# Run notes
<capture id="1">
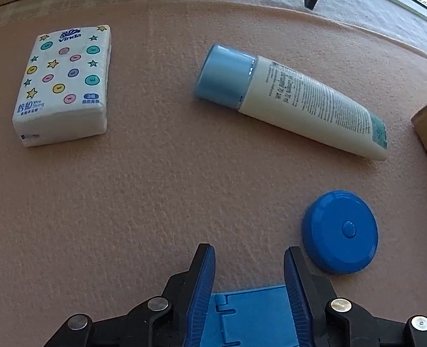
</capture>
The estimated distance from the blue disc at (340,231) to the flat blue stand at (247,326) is 7.1 cm.
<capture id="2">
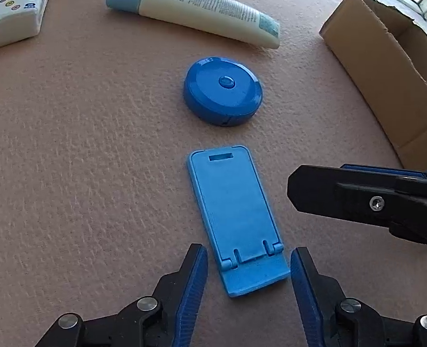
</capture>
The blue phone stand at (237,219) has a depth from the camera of 13.5 cm.
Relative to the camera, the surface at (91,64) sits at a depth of 15.7 cm.
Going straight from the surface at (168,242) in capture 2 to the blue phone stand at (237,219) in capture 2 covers 3.6 cm.
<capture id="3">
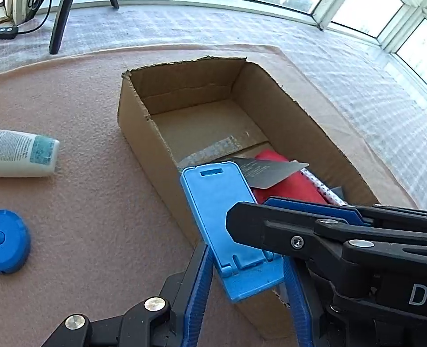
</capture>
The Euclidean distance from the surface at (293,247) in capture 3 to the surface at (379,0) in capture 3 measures 134.5 cm.
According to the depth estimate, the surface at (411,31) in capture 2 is 26.6 cm from the camera.
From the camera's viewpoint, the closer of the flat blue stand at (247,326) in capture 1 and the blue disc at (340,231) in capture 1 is the flat blue stand.
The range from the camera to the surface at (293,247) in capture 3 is 9.3 cm.
